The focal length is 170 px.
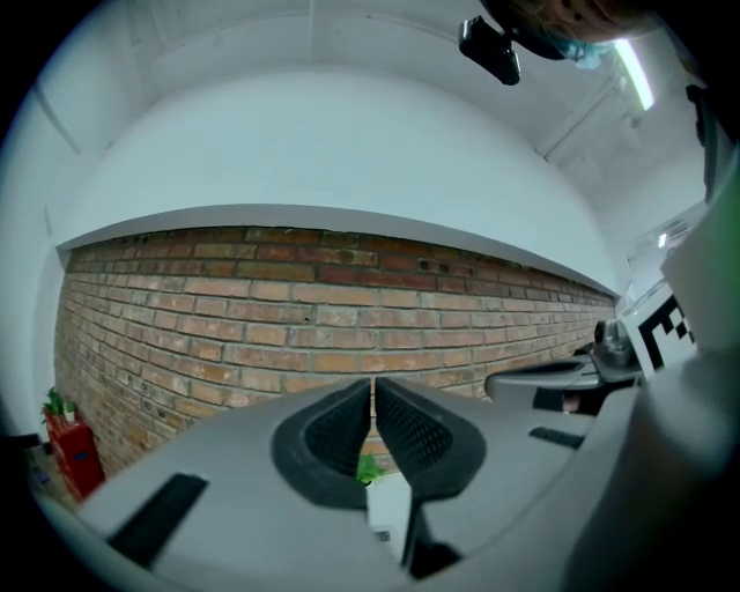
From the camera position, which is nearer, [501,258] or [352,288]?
[352,288]

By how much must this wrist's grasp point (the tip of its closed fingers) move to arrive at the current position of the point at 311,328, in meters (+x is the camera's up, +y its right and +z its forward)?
(-0.031, -0.156, 0.312)

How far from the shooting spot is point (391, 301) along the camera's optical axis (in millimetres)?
480

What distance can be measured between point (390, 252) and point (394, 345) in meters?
0.270

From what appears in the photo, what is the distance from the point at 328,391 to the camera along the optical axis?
90 millimetres

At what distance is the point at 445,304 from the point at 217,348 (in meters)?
0.655

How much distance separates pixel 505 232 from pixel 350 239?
1.634ft

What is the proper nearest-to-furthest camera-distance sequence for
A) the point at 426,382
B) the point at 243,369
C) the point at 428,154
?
1. the point at 243,369
2. the point at 426,382
3. the point at 428,154

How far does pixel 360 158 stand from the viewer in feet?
1.364

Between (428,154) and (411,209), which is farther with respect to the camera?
(428,154)

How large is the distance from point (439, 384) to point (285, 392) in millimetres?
413

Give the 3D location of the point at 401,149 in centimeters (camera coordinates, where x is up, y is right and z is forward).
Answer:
(47.4, 10.1, 46.6)

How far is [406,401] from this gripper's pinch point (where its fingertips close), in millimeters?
30

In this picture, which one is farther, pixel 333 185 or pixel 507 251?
pixel 507 251

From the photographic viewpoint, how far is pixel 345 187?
0.378 meters

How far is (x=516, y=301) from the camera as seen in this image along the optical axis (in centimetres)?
58.3

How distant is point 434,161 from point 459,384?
720mm

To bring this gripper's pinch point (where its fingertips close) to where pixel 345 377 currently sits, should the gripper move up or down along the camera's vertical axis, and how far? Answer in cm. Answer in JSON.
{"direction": "down", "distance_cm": 15.1}

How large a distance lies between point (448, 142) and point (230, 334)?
101.8cm

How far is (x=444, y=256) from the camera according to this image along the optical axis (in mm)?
554

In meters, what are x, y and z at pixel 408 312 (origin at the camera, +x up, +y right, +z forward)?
(-0.049, 0.107, 0.482)

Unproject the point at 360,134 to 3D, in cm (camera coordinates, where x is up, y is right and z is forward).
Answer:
(52.8, -3.4, 45.2)

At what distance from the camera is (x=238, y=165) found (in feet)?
1.124

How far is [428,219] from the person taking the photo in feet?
1.317

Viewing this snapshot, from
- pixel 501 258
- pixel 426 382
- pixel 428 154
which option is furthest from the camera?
pixel 501 258

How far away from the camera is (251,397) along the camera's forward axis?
348 mm

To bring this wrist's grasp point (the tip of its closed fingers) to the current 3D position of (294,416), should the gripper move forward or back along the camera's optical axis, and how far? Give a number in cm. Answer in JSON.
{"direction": "back", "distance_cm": 4.9}
